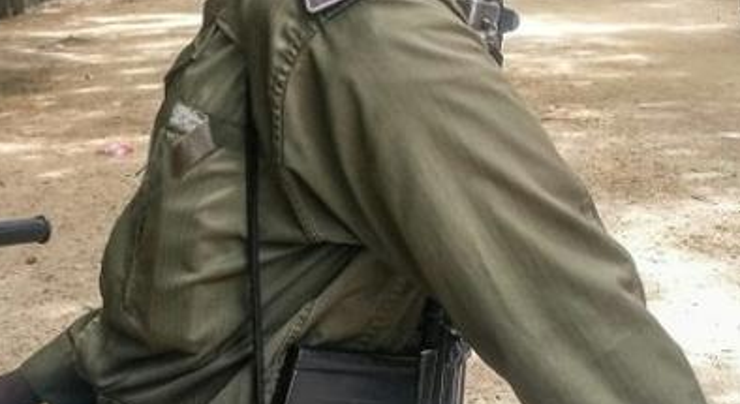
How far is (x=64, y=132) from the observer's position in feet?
29.2

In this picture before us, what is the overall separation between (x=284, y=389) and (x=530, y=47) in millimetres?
11631

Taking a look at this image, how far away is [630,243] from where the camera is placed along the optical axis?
5.75 meters

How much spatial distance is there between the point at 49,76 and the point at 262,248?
11196mm

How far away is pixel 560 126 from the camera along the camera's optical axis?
8493mm

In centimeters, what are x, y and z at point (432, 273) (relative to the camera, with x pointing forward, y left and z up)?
(118, -6, -6)

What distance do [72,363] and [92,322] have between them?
12 cm

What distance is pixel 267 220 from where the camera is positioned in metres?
1.29

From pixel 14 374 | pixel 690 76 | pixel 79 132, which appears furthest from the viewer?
pixel 690 76

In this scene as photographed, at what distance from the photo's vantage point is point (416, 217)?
1.17m

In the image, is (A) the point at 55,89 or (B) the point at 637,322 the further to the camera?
(A) the point at 55,89

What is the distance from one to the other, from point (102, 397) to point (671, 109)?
7.99 m

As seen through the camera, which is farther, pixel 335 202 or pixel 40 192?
pixel 40 192

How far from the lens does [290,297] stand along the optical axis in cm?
132

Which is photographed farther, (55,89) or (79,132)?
(55,89)

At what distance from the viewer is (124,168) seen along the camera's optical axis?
25.0ft

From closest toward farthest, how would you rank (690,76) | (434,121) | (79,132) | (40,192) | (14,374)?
(434,121), (14,374), (40,192), (79,132), (690,76)

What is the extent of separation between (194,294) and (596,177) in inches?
231

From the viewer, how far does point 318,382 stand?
134 cm

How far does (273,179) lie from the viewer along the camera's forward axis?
4.18 ft

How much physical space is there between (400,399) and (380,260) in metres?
0.18

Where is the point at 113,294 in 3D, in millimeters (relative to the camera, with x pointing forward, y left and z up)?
(1433, 278, -100)

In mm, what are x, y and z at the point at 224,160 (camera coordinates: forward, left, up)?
(1293, 143, 41)
